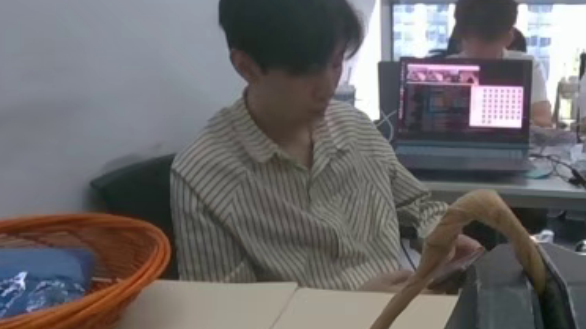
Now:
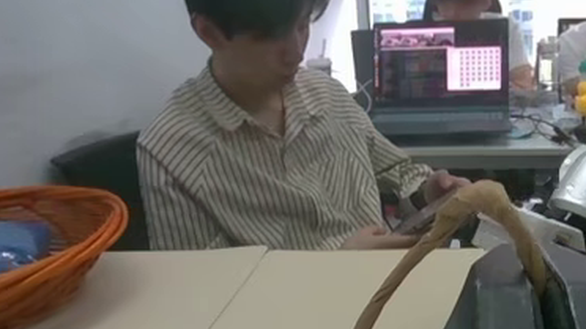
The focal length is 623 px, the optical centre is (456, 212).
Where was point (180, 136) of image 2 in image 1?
[213, 165]
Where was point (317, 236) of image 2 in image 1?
[337, 267]
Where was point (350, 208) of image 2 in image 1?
[370, 240]
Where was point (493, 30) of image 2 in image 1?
[517, 70]
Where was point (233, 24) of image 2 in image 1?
[270, 60]
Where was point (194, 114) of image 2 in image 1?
[227, 143]
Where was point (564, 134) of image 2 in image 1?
[581, 177]
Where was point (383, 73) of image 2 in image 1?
[407, 106]
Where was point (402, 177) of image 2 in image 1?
[422, 212]
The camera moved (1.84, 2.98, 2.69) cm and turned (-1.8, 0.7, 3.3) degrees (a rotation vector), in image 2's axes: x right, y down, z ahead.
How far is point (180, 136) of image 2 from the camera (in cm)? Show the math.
Match in image 1: (213, 165)
Lens distortion: small
With the camera's turn undone = (213, 165) rotated by (1.8, -0.7, -3.3) degrees = (201, 159)
Parallax in y = 159 - 136 = 23 px
Pixels from centre = 159 - 212 = -53 px
Depth = (focal length * move down - pixels from centre * move ahead) / parallax = (623 * 2.98 - (-53) * 2.69) / 23 = (1856.54 - (-142.57)) / 23 = 1999.11 / 23 = 86.9 cm
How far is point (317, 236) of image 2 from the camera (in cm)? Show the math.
Match in image 1: (337, 267)
Lens distortion: small
With the camera's turn undone = (337, 267) rotated by (1.8, -0.7, -3.3) degrees = (332, 254)
Parallax in y = 254 - 236 = 18 px
Pixels from centre = 254 - 212 = 42 px
Depth = (focal length * move down - pixels from centre * move ahead) / parallax = (623 * 2.98 - 42 * 2.69) / 18 = (1856.54 - 112.98) / 18 = 1743.56 / 18 = 96.9 cm
